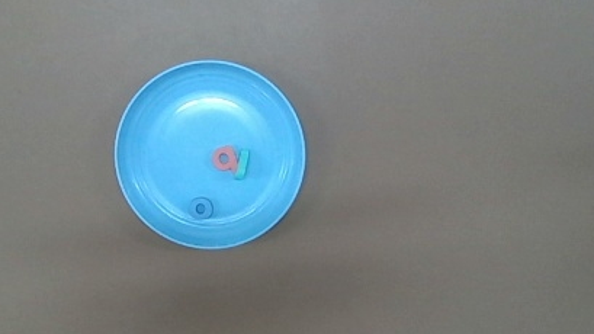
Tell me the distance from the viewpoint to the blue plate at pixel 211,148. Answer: That's 0.602 m.
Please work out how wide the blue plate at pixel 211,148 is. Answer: Just about 0.197 m.
